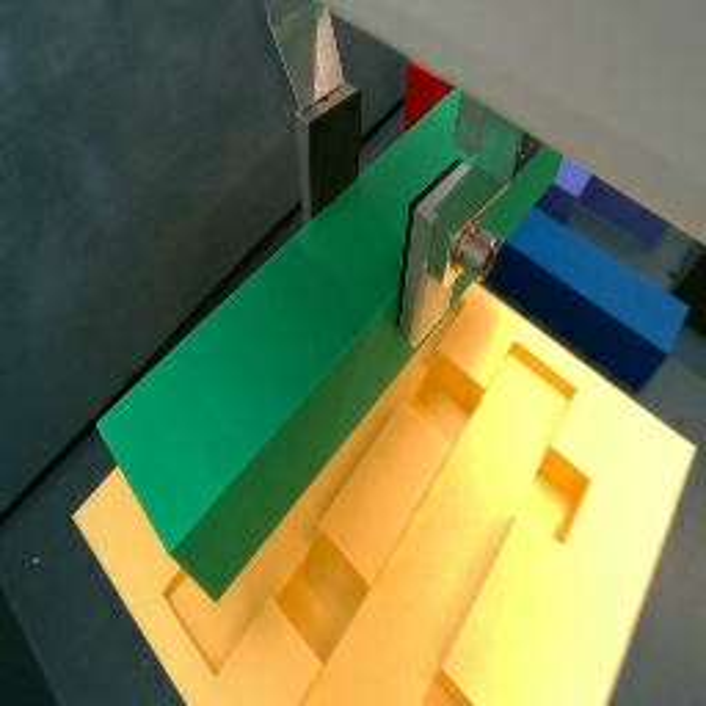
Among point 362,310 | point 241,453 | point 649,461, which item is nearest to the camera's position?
point 241,453

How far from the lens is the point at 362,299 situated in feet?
0.42

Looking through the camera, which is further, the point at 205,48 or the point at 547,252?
the point at 205,48

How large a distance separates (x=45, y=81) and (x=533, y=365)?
33.2 cm

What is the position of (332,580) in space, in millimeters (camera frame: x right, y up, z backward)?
(-6, -88, -226)

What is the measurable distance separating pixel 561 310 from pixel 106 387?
0.33 m

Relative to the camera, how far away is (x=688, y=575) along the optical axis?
9.73 inches

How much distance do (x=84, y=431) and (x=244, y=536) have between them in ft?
0.78

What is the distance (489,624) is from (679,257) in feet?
0.98

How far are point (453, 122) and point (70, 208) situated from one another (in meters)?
0.25

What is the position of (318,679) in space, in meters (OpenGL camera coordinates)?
(-0.012, -0.109, -0.193)

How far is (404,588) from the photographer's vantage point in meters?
0.21

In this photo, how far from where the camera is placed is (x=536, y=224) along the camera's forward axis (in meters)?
0.32

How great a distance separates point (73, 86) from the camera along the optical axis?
281 millimetres

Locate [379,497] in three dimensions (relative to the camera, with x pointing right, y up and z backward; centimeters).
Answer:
(1.7, -5.4, -21.8)

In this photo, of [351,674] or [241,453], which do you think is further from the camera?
[351,674]

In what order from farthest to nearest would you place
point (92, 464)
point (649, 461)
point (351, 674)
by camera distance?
1. point (92, 464)
2. point (649, 461)
3. point (351, 674)

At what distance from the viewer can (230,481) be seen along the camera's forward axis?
0.10 m

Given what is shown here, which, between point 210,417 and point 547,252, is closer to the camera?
point 210,417

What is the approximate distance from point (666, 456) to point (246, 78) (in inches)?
13.55

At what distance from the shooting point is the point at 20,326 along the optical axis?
0.27 m

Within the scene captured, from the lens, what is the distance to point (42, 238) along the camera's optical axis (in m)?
0.28

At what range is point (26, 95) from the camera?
268mm
